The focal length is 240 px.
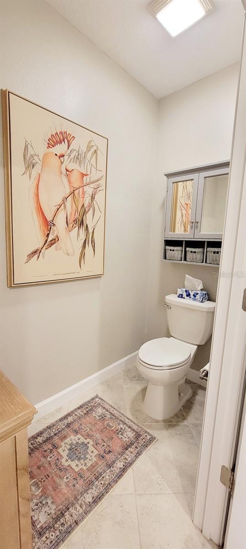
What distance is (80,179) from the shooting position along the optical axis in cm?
159

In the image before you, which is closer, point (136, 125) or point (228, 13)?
point (228, 13)

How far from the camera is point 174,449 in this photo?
144 centimetres

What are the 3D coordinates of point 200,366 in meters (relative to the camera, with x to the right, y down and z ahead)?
(0.70, 0.83, 2.13)

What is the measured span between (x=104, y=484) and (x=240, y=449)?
776mm

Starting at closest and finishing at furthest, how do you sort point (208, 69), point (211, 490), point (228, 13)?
point (211, 490), point (228, 13), point (208, 69)

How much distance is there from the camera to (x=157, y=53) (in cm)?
164

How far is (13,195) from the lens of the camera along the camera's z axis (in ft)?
4.20

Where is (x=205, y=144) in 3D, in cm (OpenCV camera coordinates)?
(67, -105, 191)

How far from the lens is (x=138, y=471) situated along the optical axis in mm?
1295

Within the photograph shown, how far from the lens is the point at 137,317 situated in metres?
2.38

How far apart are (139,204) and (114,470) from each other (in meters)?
1.93

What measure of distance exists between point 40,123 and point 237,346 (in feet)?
4.95

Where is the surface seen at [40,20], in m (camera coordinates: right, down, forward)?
(-0.46, -1.41, 1.31)

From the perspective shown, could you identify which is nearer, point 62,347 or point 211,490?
point 211,490

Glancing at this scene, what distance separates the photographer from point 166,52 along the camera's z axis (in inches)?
64.1

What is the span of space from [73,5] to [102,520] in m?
2.64

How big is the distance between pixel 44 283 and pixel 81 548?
1.25 meters

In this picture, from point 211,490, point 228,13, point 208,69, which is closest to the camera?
point 211,490

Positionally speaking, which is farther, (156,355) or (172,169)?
(172,169)

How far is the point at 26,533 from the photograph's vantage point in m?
0.84

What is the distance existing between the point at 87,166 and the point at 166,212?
0.78 meters

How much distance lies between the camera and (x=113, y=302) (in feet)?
6.77
